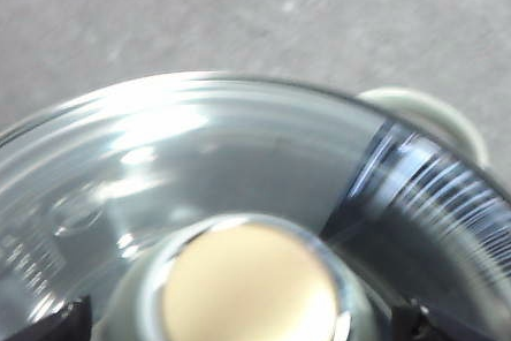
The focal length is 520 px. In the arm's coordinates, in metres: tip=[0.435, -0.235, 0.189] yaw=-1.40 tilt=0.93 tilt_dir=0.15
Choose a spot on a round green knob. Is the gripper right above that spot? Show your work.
Round green knob: at (248, 327)
Where the gripper would land: (244, 312)
Error right in the image ≈ 0.000 m
Error up in the image ≈ -0.010 m
Image right, in the arm's axes = (cos(yaw), sin(yaw)) = (cos(-1.40), sin(-1.40)) = (0.170, -0.985)
Image up, in the arm's axes = (-sin(yaw), cos(yaw)) = (0.985, 0.170)
Move = error right * image right + error up * image up = 0.000 * (0.170, -0.985) + (-0.010) * (0.985, 0.170) = (-0.010, -0.002) m
New position = tip + move = (0.435, -0.235) + (-0.010, -0.002) = (0.425, -0.237) m
Length of the move = sqrt((-0.010)^2 + (-0.002)^2) = 0.010 m
Lined up (within 0.02 m)? 0.010 < 0.02, so yes
